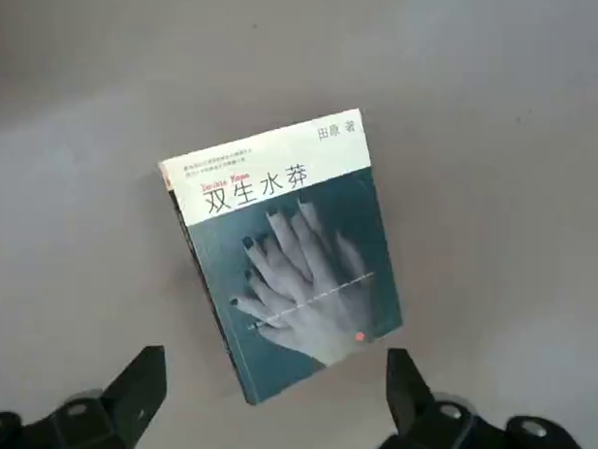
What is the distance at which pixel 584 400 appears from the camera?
46.4 cm

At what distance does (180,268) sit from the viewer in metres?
0.319

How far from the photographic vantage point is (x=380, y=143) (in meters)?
0.341

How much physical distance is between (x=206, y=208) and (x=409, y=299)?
22.2 centimetres

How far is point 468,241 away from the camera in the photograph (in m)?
0.381

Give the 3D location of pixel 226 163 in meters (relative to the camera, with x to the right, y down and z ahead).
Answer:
(-0.055, -0.046, 0.283)

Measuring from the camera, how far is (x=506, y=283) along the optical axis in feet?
1.318

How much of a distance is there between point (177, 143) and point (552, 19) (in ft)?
1.199

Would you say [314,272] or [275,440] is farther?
[275,440]

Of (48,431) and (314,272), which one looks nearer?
(48,431)

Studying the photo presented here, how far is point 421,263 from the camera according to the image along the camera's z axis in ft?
1.224

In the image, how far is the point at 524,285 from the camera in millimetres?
408

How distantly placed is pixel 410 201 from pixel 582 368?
325mm

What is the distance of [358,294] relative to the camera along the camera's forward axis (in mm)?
343

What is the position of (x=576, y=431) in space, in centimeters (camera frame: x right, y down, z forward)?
(35.2, 26.3, 47.0)

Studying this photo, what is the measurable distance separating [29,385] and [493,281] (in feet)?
1.463

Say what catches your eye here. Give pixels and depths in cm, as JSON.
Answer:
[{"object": "whole cover", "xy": [284, 250], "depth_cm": 31.1}]

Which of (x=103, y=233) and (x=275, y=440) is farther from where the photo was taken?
(x=275, y=440)
